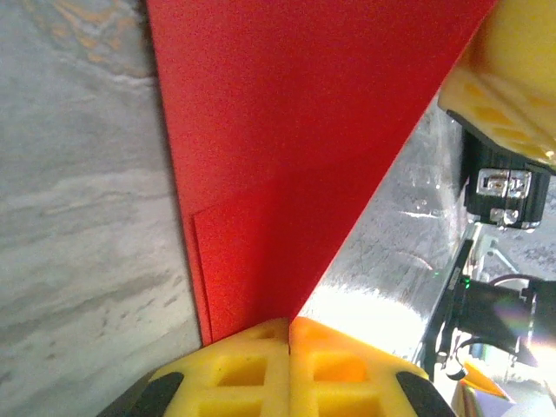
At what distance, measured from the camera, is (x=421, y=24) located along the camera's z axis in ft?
0.210

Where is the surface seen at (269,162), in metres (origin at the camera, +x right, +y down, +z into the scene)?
(-0.003, -0.010, 0.075)

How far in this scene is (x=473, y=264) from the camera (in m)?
0.463

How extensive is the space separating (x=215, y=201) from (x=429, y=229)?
0.228m

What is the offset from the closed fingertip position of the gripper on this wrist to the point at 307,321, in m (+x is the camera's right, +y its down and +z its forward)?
(0.005, -0.007, -0.007)

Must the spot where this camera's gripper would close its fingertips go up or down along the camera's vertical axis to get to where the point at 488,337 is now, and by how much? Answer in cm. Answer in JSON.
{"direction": "down", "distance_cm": 10.2}

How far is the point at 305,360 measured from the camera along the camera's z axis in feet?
0.222

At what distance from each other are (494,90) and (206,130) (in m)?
0.055

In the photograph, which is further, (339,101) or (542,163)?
(542,163)

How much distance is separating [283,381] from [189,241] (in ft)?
0.104

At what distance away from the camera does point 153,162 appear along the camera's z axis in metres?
0.060

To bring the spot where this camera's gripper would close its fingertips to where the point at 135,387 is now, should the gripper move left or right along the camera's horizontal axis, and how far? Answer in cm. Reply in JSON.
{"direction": "left", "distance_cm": 2.9}

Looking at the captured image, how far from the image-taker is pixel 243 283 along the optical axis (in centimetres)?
7.8

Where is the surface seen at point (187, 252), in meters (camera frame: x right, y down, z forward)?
(-0.019, 0.009, 0.070)

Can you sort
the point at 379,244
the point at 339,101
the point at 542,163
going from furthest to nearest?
the point at 379,244
the point at 542,163
the point at 339,101

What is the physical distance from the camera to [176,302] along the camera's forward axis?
7.0 cm

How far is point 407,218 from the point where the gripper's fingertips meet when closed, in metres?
0.134

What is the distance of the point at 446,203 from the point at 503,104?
252mm

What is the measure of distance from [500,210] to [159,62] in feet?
1.168

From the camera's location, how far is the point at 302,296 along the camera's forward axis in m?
0.087

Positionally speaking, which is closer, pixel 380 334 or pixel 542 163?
pixel 542 163

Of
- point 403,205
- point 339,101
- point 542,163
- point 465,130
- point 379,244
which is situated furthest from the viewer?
point 465,130

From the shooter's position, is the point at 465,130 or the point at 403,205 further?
the point at 465,130

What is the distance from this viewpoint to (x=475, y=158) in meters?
0.324

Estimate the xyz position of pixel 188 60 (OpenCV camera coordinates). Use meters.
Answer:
(-0.016, -0.026, 0.059)

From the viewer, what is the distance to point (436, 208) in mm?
268

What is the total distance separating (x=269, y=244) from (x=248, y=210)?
1.0cm
